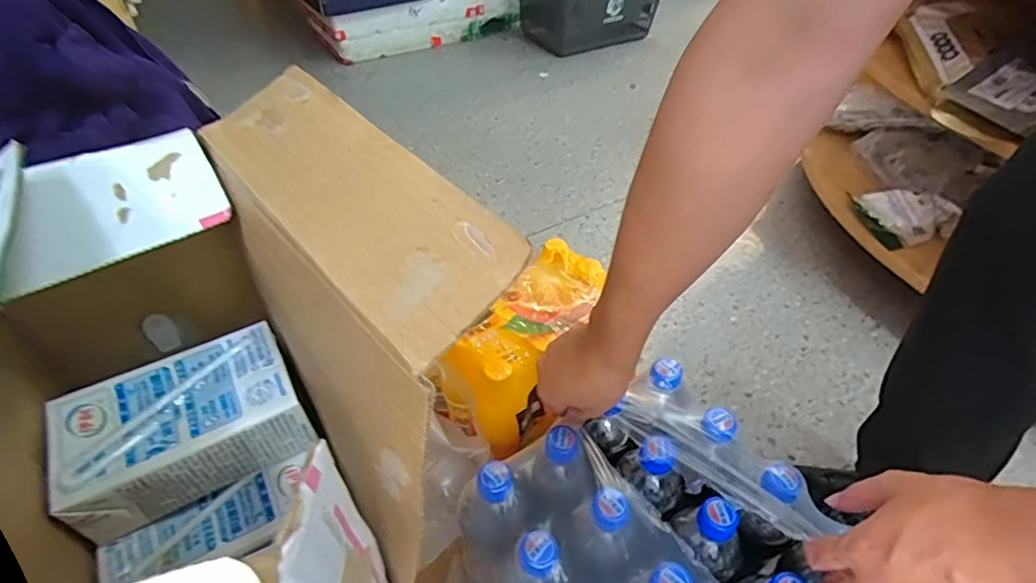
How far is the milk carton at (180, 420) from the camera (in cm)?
28.6
